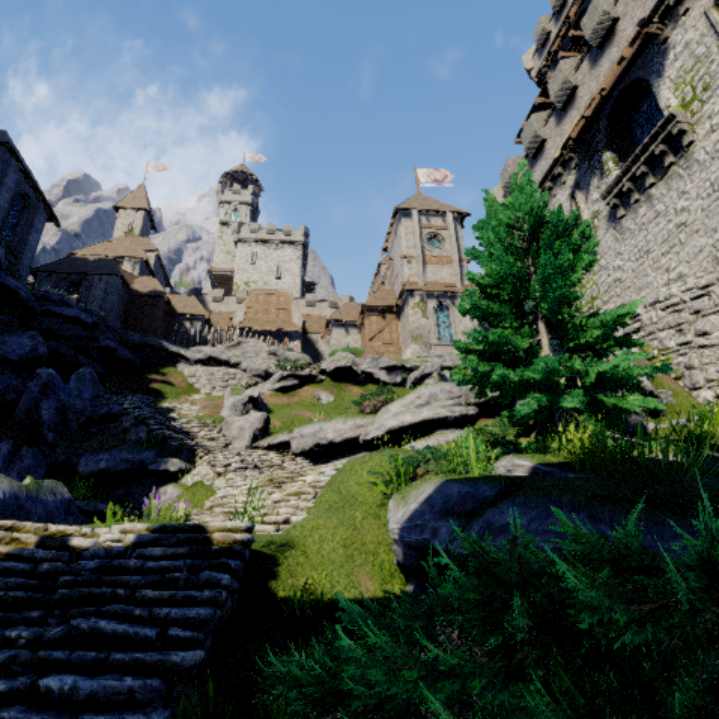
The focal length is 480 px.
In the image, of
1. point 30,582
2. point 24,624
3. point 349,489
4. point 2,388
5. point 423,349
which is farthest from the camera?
point 423,349

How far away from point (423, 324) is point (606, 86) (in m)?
23.4

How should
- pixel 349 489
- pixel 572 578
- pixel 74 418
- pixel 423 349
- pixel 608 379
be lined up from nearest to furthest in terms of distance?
pixel 572 578 < pixel 608 379 < pixel 349 489 < pixel 74 418 < pixel 423 349

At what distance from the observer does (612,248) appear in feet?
65.6

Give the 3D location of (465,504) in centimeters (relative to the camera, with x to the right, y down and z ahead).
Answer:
(132, 179, 618)

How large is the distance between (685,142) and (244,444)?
750 inches

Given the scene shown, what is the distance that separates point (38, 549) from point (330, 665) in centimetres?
588

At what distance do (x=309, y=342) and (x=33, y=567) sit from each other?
4194cm

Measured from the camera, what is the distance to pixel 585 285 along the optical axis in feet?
71.6

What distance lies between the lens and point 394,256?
4682 centimetres

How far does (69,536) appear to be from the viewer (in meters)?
7.36

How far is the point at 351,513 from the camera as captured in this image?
9.32m

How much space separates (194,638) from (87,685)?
100 centimetres

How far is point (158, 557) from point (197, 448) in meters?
10.8

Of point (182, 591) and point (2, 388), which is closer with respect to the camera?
point (182, 591)

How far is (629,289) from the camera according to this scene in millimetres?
19048

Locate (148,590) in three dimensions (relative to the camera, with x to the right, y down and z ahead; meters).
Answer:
(-2.53, 2.74, 5.84)

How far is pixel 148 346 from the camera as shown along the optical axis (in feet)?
106

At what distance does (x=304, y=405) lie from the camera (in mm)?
25172

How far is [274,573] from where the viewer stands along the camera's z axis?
25.0 ft

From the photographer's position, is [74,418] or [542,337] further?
[74,418]

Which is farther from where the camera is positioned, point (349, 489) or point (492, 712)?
point (349, 489)

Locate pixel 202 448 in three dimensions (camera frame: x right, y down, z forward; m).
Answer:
(-5.64, 3.16, 17.26)
